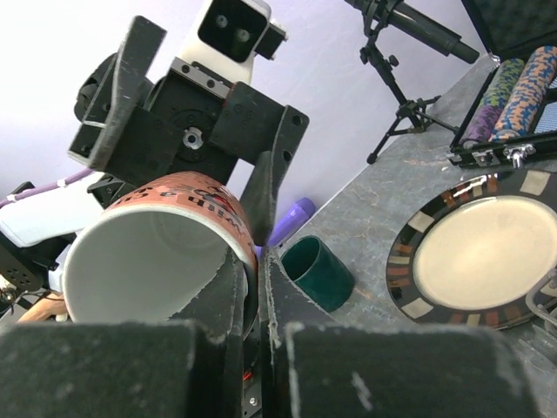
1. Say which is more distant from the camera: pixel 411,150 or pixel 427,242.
pixel 411,150
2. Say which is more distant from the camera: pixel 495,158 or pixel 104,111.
pixel 495,158
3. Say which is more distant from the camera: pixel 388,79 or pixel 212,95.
pixel 388,79
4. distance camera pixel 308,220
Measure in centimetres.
82.6
